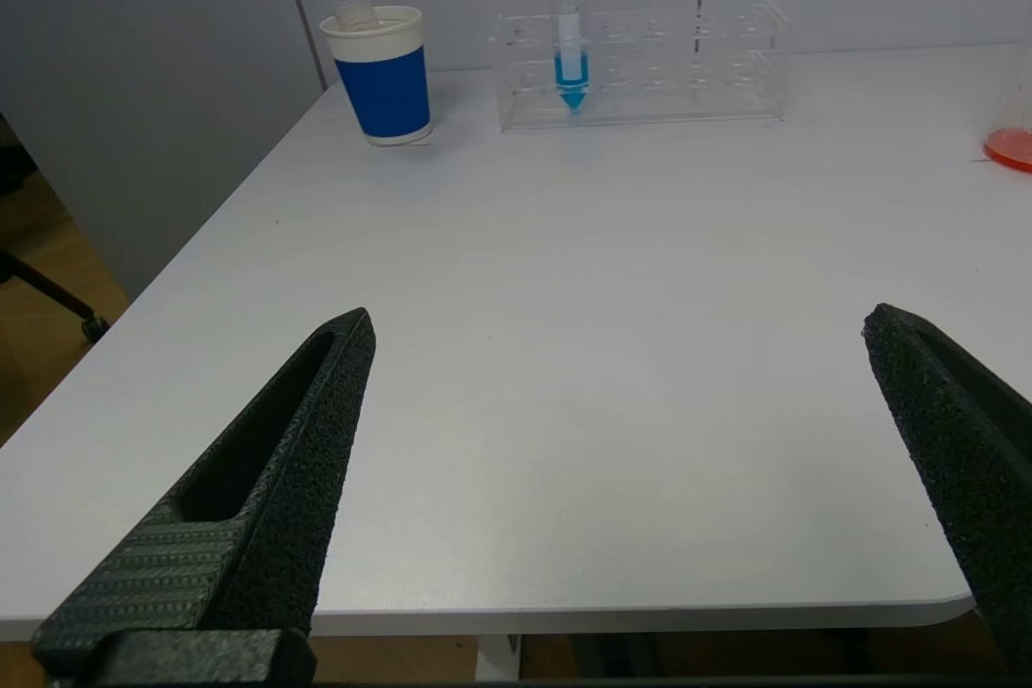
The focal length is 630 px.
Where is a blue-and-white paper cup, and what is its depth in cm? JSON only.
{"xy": [379, 54], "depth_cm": 46.7}
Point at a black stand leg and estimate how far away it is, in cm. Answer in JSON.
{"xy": [6, 267], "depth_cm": 153.7}
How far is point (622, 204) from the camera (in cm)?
42.6
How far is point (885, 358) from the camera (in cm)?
11.7
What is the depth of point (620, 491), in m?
0.252
